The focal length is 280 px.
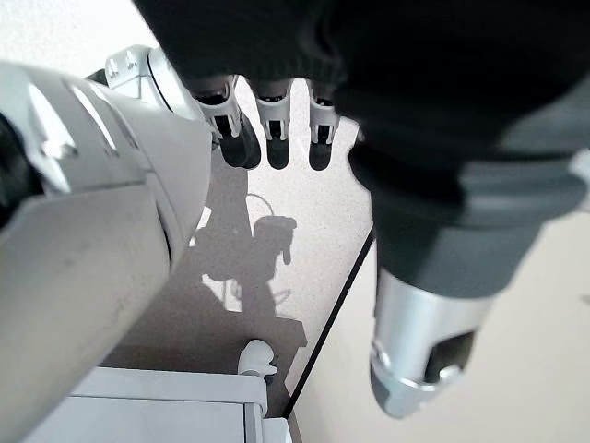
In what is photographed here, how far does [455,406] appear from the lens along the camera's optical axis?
475mm

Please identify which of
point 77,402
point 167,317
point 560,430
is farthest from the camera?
point 167,317

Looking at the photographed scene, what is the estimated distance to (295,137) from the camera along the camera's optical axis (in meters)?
0.707

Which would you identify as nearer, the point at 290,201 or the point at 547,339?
the point at 547,339

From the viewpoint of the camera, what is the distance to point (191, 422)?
602mm

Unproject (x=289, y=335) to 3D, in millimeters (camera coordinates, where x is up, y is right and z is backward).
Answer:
(-281, 2, -877)

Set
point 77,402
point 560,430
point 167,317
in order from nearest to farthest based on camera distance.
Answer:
point 560,430 → point 77,402 → point 167,317

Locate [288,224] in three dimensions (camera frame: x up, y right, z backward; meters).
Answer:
(0.054, -0.003, -0.776)

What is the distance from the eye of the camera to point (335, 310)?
2.872ft

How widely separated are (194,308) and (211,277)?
0.350ft

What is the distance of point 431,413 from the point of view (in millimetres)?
512

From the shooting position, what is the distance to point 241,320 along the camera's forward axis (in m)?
0.843

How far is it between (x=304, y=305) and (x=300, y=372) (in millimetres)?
241

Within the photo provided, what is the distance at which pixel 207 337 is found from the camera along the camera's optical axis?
0.844m

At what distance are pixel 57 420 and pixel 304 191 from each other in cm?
69.3

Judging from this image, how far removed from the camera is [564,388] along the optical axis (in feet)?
1.150

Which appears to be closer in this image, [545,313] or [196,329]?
[545,313]

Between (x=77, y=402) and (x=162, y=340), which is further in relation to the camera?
(x=162, y=340)

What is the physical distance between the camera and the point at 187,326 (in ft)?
2.708

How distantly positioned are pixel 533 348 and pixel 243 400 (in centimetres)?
58.8

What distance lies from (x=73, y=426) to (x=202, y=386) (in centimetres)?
25.1

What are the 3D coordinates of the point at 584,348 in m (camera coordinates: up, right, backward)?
(-0.125, 0.355, -0.344)

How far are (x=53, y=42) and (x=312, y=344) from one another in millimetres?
944
